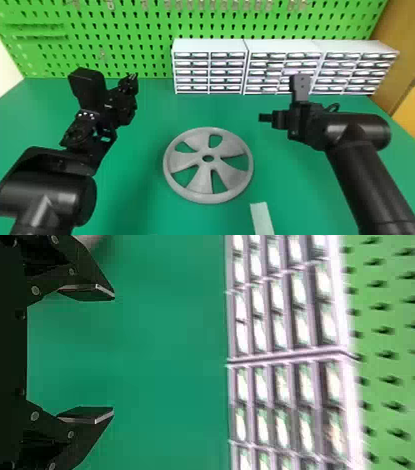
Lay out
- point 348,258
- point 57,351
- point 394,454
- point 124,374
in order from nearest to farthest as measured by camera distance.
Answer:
point 57,351, point 124,374, point 394,454, point 348,258

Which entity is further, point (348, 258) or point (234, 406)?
point (348, 258)

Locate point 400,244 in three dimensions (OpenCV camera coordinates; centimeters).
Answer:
(38.3, -21.5, 42.6)

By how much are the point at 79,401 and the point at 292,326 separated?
1.167ft

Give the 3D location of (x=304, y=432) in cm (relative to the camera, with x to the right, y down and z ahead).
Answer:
(15.7, 13.0, 34.6)

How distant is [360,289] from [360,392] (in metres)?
0.220

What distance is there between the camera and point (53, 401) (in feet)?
0.774

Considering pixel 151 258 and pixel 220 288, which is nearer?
pixel 151 258

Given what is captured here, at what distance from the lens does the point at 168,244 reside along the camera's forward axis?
39.6 cm

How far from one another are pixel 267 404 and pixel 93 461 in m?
0.291

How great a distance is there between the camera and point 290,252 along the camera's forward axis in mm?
417

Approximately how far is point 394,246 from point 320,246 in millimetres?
187

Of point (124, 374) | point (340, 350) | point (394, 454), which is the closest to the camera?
point (124, 374)

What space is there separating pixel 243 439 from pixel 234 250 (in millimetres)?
421

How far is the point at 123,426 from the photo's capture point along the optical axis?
11.51 inches

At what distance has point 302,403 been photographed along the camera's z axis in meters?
0.363

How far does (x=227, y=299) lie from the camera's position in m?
0.507

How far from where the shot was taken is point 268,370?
1.355 ft

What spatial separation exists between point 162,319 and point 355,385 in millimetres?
397

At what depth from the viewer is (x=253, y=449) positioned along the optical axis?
416mm

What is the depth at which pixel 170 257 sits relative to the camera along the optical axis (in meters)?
0.395

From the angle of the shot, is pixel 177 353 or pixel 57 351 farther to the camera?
pixel 177 353

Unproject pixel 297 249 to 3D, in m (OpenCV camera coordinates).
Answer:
(0.170, -0.195, 0.406)
